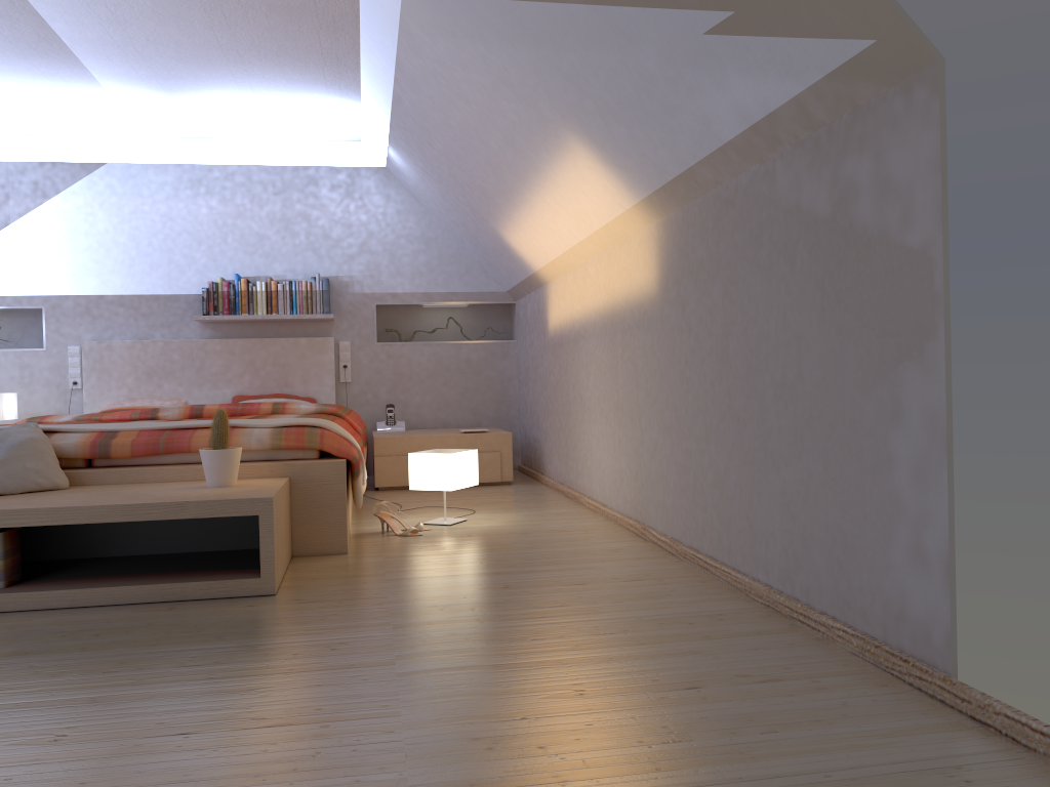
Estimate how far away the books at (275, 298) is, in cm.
625.4
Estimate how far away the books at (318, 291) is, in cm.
631.0
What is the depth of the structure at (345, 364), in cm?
644.7
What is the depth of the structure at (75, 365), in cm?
613.8
